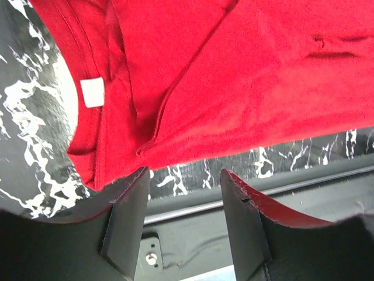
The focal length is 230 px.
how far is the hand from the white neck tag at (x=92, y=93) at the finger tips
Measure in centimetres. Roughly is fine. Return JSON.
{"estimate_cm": 13}
